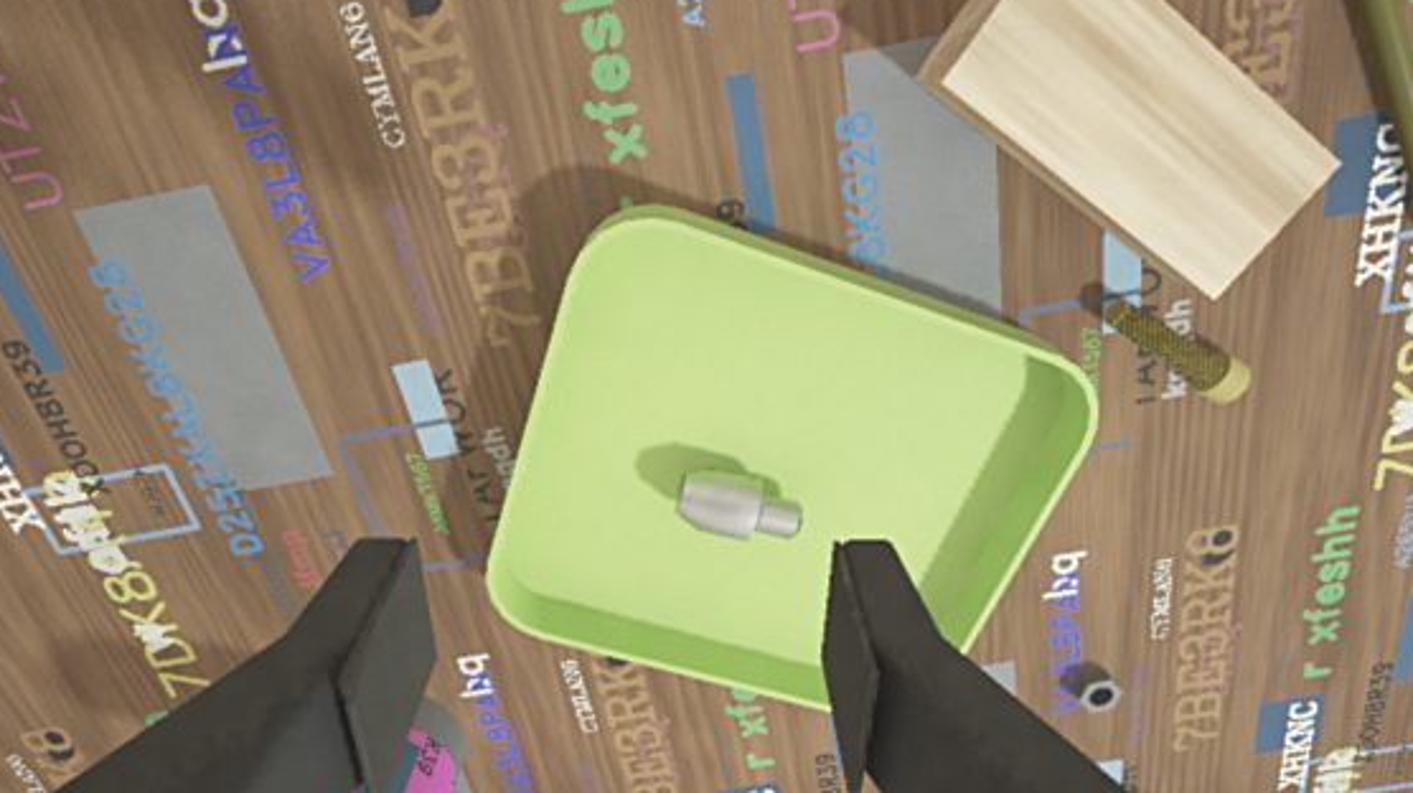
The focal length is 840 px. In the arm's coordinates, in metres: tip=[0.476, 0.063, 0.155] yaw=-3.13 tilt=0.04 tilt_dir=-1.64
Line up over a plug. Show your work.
Plug: pixel (735, 507)
Going straight down, the gripper lands at: (651, 360)
Gap right in the picture ≈ 0.024 m
Gap up in the picture ≈ -0.035 m
Picture right, in the arm's axes = (cos(yaw), sin(yaw)) = (cos(-3.13), sin(-3.13)) = (-1.000, -0.012)
Picture up, in the arm's axes = (-sin(yaw), cos(yaw)) = (0.012, -1.000)
Move = gap right × picture right + gap up × picture up = 0.024 × (-1.000, -0.012) + (-0.035) × (0.012, -1.000) = (-0.024, 0.035) m
New position = tip + move = (0.476, 0.063) + (-0.024, 0.035) = (0.452, 0.098) m
Distance to move = √((-0.024)² + 0.035²) = 0.042 m
Already lined up (within 0.02 m)? 0.042 ≥ 0.02, so no
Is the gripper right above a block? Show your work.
Block: pixel (1124, 108)
Going straight down, the gripper lands at: (651, 360)
Gap right in the picture ≈ 0.105 m
Gap up in the picture ≈ 0.067 m
Picture right, in the arm's axes = (cos(yaw), sin(yaw)) = (cos(-3.13), sin(-3.13)) = (-1.000, -0.012)
Picture up, in the arm's axes = (-sin(yaw), cos(yaw)) = (0.012, -1.000)
Move = gap right × picture right + gap up × picture up = 0.105 × (-1.000, -0.012) + 0.067 × (0.012, -1.000) = (-0.104, -0.068) m
New position = tip + move = (0.476, 0.063) + (-0.104, -0.068) = (0.372, -0.005) m
Distance to move = √((-0.104)² + (-0.068)²) = 0.124 m
Lined up (within 0.02 m)? 0.124 ≥ 0.02, so no
